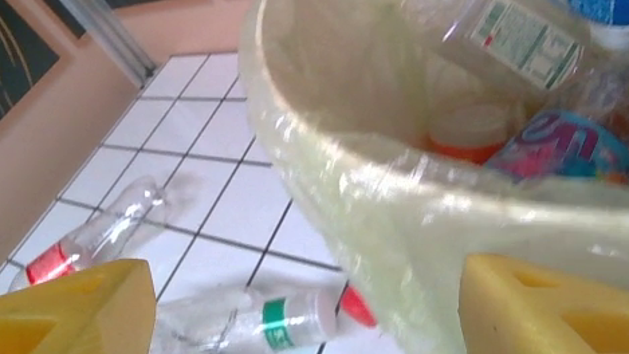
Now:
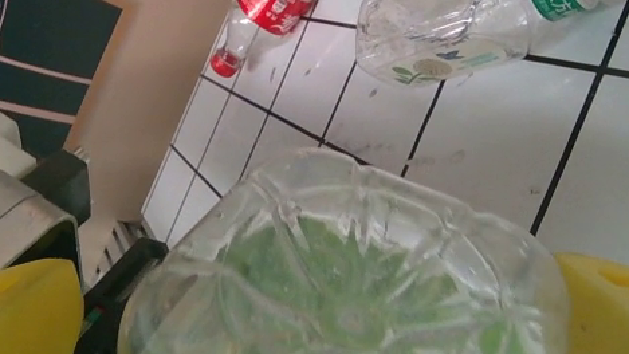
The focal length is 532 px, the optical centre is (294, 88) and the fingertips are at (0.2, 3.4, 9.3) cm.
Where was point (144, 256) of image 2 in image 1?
out of view
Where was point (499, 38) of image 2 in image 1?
out of view
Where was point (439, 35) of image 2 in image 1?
[200, 346]
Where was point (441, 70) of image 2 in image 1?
out of view
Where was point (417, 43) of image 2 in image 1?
[183, 350]
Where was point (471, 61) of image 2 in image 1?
out of view
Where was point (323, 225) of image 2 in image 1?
out of view
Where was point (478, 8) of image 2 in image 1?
[230, 333]
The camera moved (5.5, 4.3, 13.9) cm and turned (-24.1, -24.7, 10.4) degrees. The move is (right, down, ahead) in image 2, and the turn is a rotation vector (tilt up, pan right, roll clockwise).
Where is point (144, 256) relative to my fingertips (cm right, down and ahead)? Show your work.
In image 1: out of view, so can't triangulate
Depth by eye ≈ 17.6 cm
Right of the camera = (x − centre x) × depth / focal length = (144 − 294) × 17.6 / 532 = -5.0 cm
Down from the camera = (y − centre y) × depth / focal length = (256 − 88) × 17.6 / 532 = 5.6 cm
From the fingertips = (right, down, depth) − fingertips = (-5.0, 5.6, 17.6) − (0.2, 3.4, 9.3) = (-5.2, 2.2, 8.3) cm
Is that point where the fingertips would close? no
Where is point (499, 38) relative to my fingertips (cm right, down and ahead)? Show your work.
In image 1: out of view, so can't triangulate
Depth by eye ≈ 29.0 cm
Right of the camera = (x − centre x) × depth / focal length = (499 − 294) × 29.0 / 532 = 11.2 cm
Down from the camera = (y − centre y) × depth / focal length = (38 − 88) × 29.0 / 532 = -2.7 cm
From the fingertips = (right, down, depth) − fingertips = (11.2, -2.7, 29.0) − (0.2, 3.4, 9.3) = (11.0, -6.1, 19.7) cm
Is that point where the fingertips would close? no
